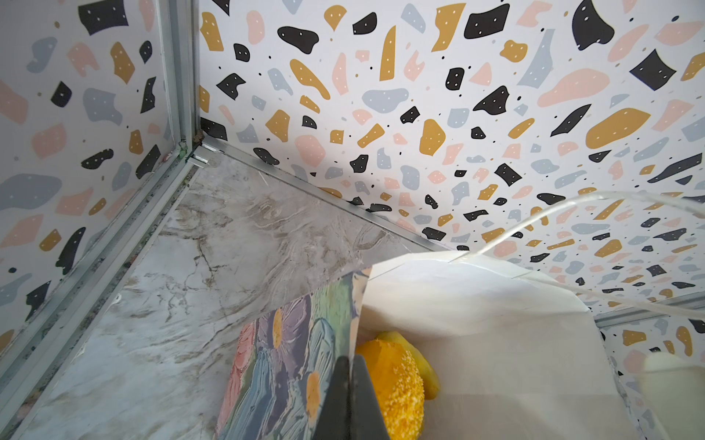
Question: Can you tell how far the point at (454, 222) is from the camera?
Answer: 54.3 cm.

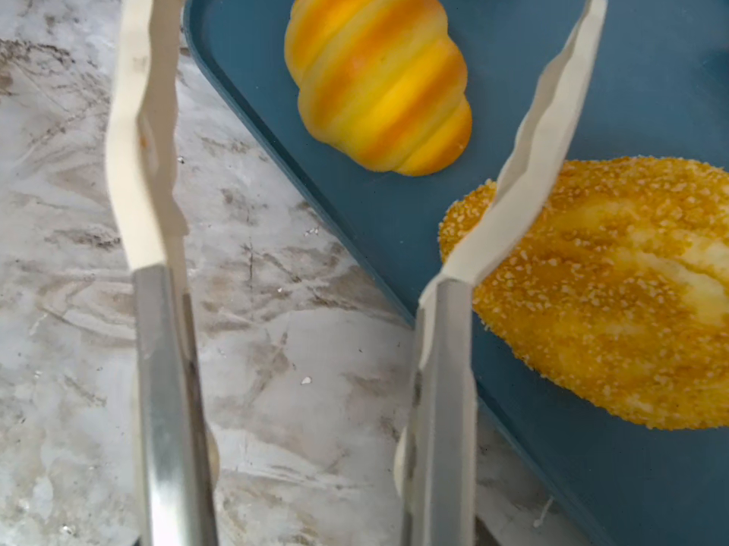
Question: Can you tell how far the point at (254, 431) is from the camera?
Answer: 20.0 cm.

